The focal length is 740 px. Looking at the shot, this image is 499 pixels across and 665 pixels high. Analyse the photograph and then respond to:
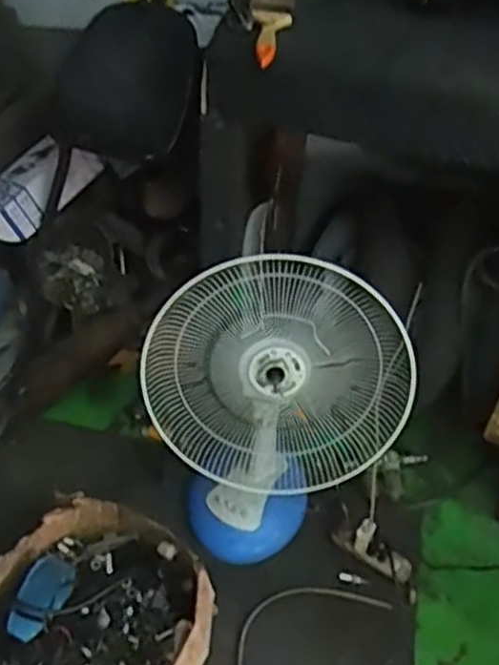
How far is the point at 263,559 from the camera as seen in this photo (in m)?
1.485

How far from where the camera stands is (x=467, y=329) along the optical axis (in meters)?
1.456

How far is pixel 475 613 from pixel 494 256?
67.3 centimetres

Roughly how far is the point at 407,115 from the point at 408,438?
0.736 m

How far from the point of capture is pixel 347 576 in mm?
1469

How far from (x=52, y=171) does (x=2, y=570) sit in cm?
75.1

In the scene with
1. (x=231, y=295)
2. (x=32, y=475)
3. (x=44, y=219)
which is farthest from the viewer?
(x=32, y=475)

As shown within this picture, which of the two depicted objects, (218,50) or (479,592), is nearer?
(218,50)

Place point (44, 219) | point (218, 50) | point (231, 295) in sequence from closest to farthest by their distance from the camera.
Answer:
point (218, 50), point (231, 295), point (44, 219)

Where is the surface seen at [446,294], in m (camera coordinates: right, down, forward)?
(0.375, -0.074, 1.429)

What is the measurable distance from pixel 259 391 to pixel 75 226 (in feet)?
1.790

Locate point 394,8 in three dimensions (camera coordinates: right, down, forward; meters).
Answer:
(0.210, -0.469, 1.056)

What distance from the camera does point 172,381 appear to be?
1.332 meters

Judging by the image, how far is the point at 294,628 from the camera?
1.413 metres

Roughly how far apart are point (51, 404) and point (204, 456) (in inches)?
18.83

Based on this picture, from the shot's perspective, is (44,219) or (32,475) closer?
(44,219)

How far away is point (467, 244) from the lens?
53.81 inches

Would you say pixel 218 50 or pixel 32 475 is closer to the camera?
pixel 218 50

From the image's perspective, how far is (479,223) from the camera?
4.394 feet

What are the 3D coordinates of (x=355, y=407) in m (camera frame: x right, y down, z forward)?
(0.185, 0.131, 1.315)

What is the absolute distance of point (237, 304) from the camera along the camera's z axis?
1237mm

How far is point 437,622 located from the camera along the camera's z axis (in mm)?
1413

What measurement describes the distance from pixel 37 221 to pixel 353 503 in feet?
2.798
